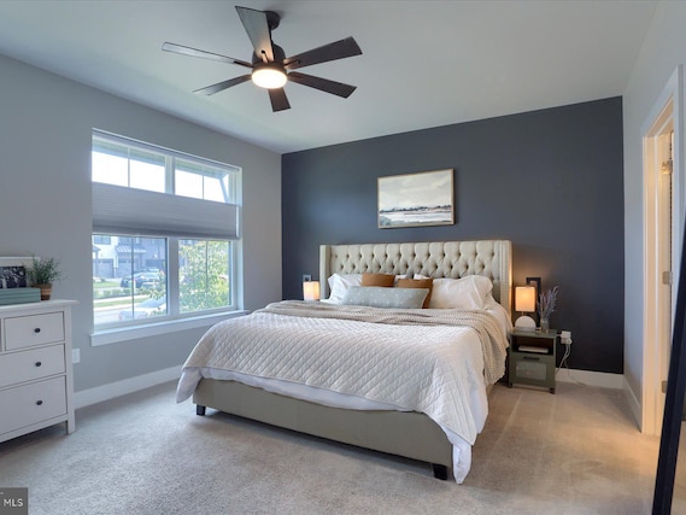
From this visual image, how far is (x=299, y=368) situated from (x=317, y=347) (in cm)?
18

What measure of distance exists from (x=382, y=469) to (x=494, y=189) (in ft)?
10.1

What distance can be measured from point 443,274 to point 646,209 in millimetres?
1877

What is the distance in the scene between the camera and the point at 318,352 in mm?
2453

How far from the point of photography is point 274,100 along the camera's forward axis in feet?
9.03

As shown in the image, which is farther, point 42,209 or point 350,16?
point 42,209

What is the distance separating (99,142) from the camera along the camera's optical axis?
3.45 m

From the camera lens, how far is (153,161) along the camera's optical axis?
3902 millimetres

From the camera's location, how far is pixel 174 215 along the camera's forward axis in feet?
13.0

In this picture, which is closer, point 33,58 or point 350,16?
point 350,16

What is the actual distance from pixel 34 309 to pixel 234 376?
4.55 feet

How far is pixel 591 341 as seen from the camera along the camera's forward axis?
379 cm

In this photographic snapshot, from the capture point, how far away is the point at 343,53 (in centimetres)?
214

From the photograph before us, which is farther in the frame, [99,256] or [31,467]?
[99,256]

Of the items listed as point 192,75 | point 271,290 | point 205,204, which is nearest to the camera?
point 192,75

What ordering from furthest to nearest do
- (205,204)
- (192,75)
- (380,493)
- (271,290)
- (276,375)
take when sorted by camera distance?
1. (271,290)
2. (205,204)
3. (192,75)
4. (276,375)
5. (380,493)

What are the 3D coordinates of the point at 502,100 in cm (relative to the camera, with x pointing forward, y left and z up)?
(371, -149, 148)

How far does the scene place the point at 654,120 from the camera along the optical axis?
248cm

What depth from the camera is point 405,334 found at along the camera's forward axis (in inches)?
98.4

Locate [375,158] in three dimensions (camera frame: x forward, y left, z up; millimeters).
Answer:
(4829, -398, 1226)

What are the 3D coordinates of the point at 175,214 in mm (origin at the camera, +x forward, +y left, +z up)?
(3982, 1748, 452)

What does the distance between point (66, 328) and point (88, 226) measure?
3.28ft

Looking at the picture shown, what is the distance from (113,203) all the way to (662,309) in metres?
4.36
